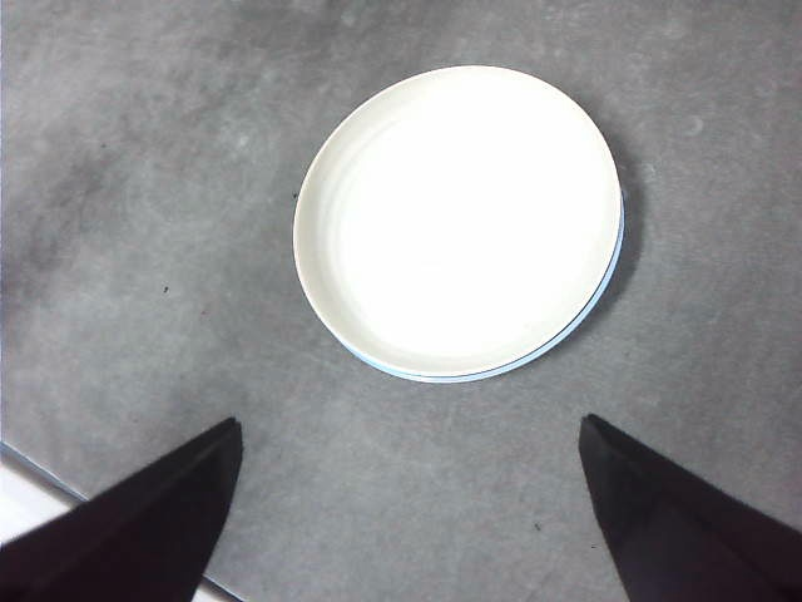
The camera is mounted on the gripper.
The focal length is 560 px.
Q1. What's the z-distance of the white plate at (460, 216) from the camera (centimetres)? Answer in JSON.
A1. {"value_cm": 37.5}

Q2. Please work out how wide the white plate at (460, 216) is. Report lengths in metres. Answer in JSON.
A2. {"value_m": 0.202}

